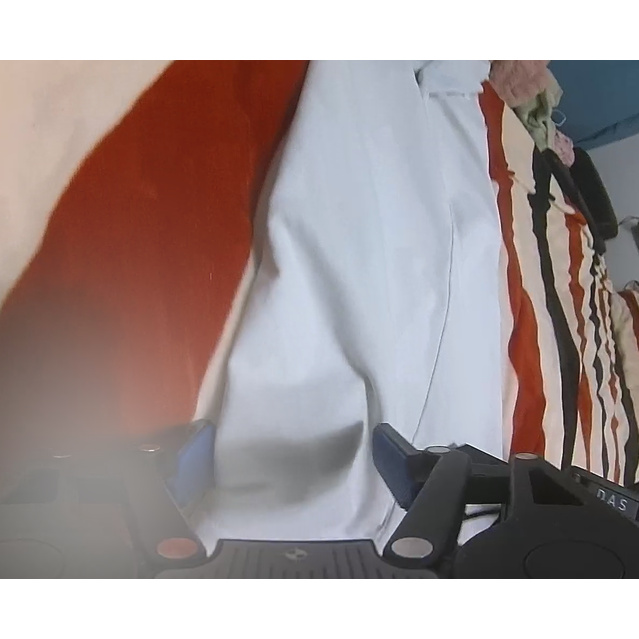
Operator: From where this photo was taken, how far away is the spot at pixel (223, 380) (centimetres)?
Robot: 16.0
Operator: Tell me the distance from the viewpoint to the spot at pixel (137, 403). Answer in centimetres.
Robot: 13.7
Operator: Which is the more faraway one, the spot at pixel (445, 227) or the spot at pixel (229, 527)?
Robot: spot at pixel (445, 227)
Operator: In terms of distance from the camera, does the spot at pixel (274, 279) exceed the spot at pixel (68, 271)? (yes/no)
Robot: Yes
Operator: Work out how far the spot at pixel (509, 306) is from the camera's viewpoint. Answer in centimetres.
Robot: 40.7
